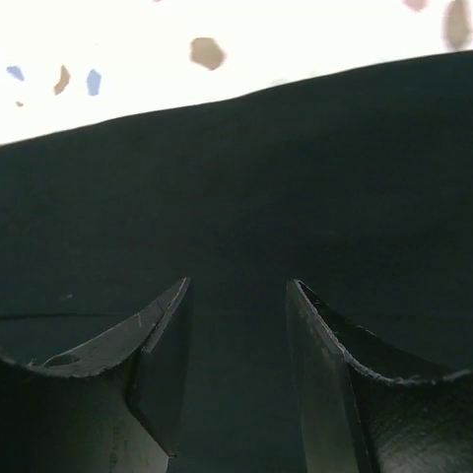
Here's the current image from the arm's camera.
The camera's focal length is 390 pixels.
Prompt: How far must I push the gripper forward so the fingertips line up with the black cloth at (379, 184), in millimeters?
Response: 54 mm.

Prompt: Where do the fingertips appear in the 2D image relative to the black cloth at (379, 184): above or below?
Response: Below.

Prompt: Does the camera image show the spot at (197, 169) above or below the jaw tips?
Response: Above.

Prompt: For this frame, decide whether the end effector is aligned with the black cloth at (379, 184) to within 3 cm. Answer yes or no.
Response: No.

